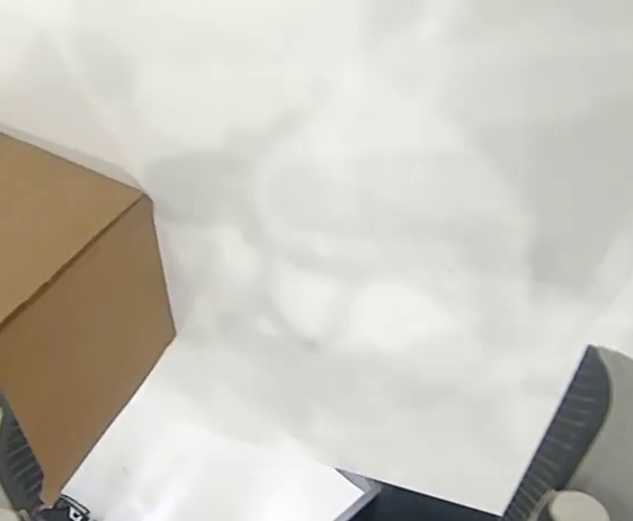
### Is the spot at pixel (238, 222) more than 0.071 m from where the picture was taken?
yes

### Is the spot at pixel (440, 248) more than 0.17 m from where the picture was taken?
no

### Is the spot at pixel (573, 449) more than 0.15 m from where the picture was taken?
no

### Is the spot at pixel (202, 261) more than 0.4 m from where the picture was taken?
no

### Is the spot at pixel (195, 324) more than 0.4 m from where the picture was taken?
no

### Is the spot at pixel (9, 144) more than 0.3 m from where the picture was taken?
no

